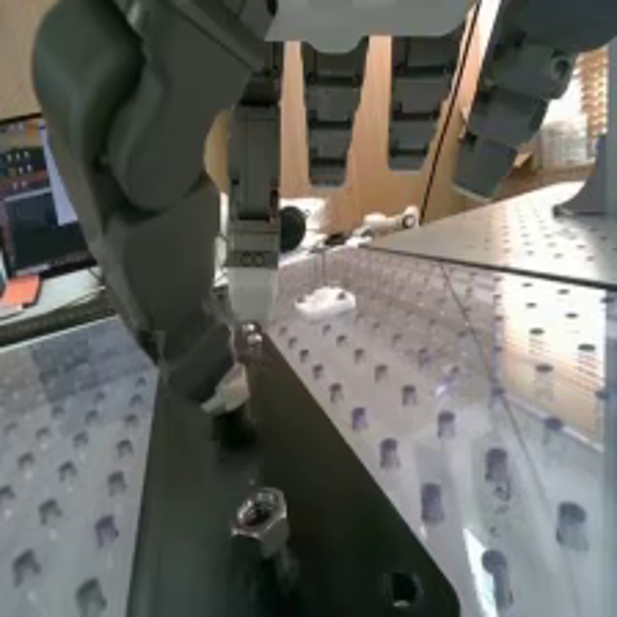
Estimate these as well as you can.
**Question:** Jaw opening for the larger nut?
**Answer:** 1.2 cm.

